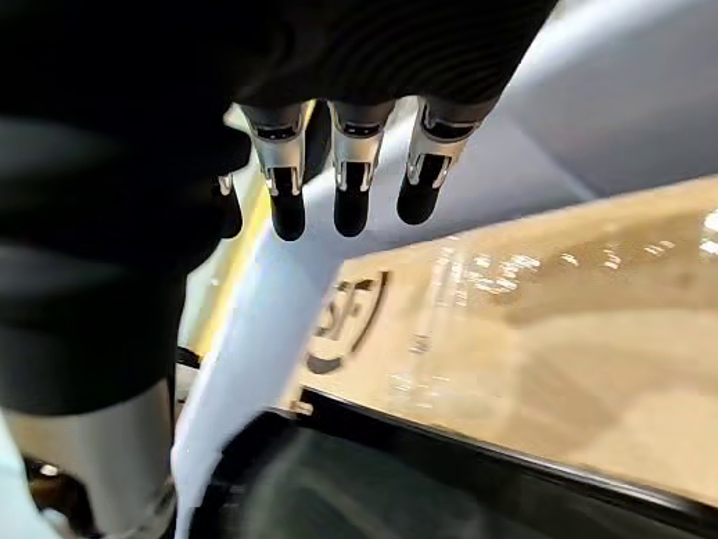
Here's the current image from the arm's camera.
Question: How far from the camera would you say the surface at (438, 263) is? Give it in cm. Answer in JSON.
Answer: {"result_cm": 19.7}

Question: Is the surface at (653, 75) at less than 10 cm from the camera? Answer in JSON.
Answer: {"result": false}

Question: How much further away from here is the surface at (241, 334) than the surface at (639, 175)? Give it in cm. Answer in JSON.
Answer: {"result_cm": 14.5}

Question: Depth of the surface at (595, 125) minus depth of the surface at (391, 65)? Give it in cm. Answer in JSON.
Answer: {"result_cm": 10.6}

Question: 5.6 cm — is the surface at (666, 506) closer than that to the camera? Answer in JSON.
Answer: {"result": false}

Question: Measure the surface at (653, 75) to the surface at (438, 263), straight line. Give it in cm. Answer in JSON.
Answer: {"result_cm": 9.4}

